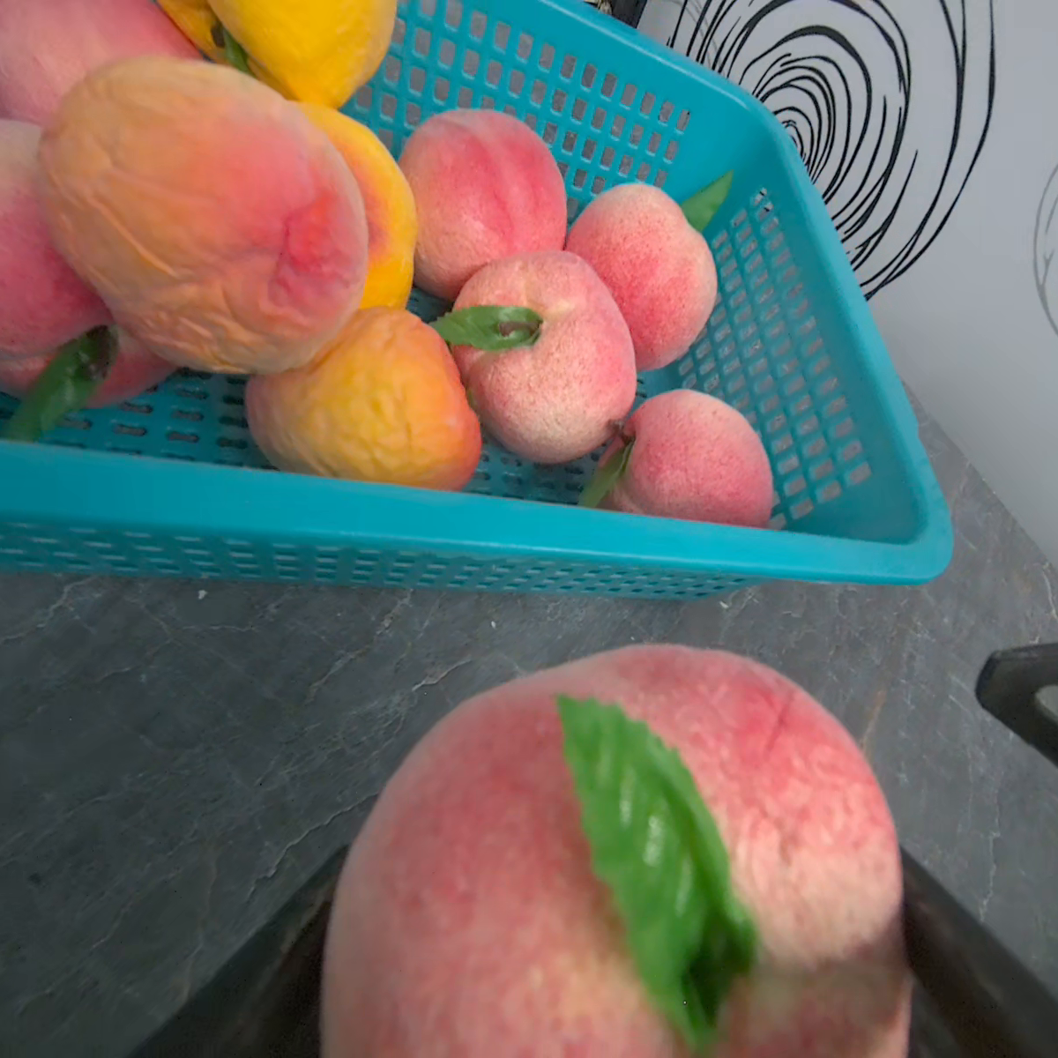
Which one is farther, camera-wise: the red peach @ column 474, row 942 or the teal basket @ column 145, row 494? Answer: I'd go with the teal basket.
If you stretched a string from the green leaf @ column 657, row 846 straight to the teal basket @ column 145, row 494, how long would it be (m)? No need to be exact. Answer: 0.10 metres or so.
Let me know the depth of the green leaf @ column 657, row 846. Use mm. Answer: Roughly 65 millimetres from the viewpoint.
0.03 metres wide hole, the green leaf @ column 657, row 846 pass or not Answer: Yep
